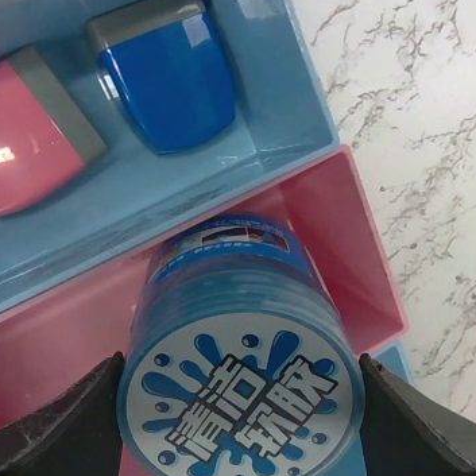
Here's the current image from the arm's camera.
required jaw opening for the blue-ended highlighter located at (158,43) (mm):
42
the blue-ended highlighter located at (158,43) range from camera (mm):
188
